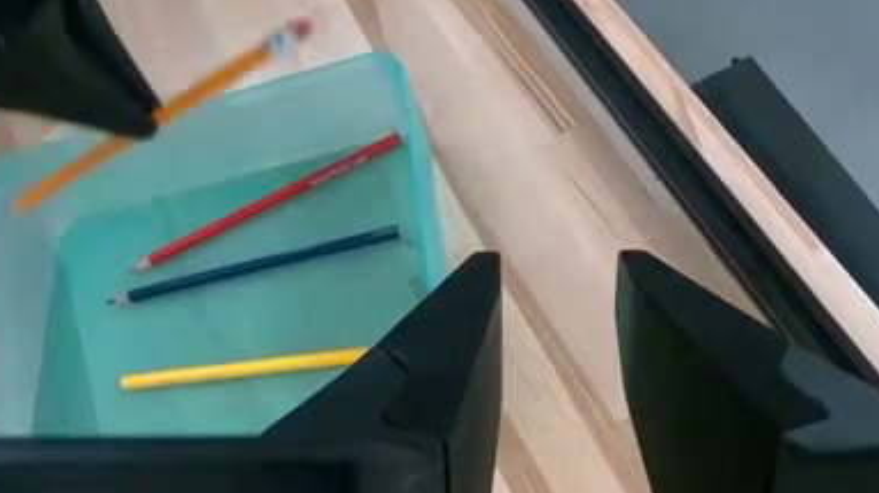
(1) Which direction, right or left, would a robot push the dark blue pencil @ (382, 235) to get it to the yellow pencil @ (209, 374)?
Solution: left
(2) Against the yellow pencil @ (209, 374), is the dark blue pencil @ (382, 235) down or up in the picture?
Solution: up
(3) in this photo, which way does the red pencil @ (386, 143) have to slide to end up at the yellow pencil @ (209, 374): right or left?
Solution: left
